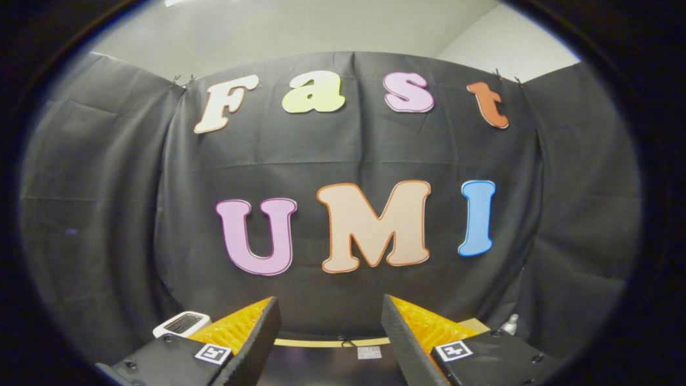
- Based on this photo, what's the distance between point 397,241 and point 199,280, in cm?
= 74.5
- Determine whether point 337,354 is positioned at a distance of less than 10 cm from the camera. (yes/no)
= No.
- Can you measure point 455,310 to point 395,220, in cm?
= 50.2
